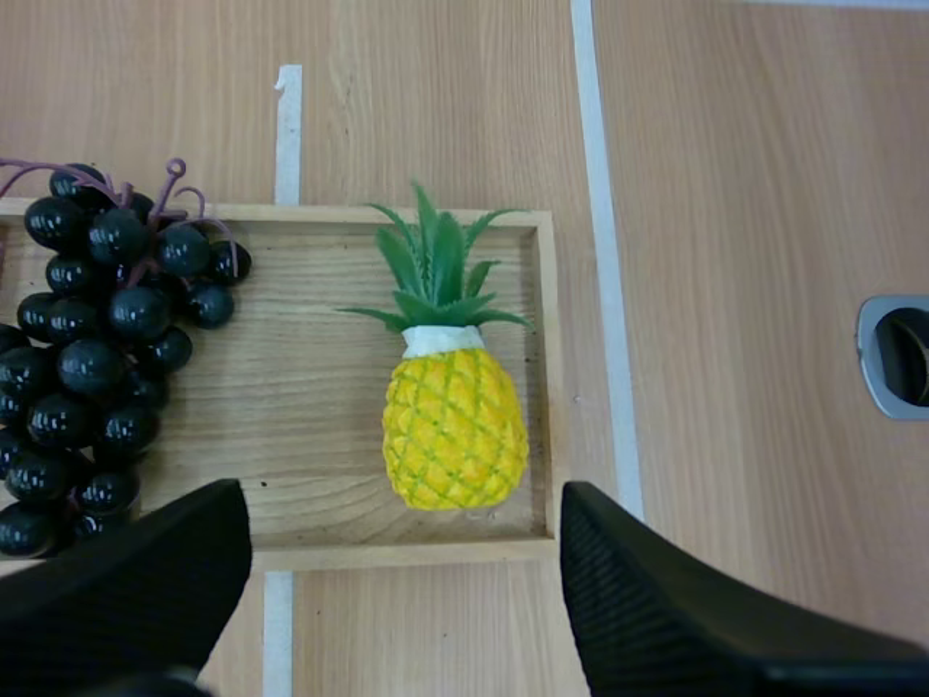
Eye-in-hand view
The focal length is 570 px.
**Question:** width check, one of the grapes vs 4 centimeters: is it wider
**Answer:** No

**Question:** Depth reading at the grapes?
**Answer:** 20.6 centimeters

**Question:** So which is further, the pineapple or the wooden tray?
**Answer:** The wooden tray

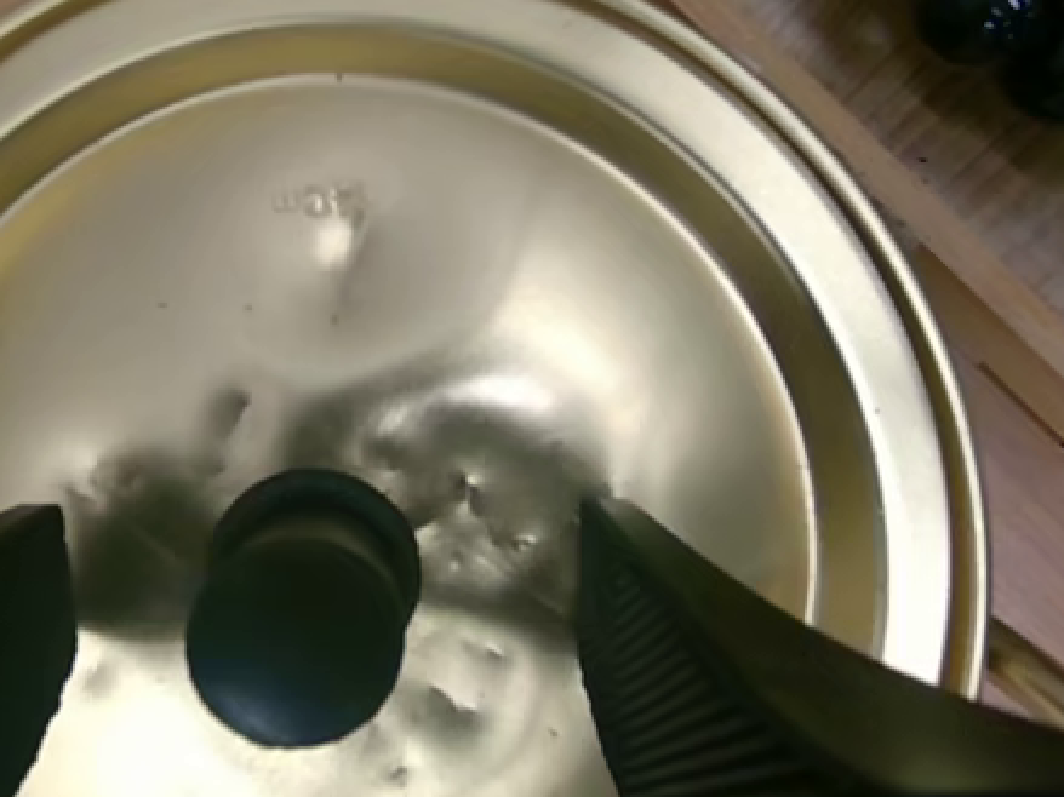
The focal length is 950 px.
**Question:** width check, the small black knob vs 1 centimeter: is it wider
**Answer:** Yes

**Question:** Depth reading at the small black knob?
**Answer:** 10.6 centimeters

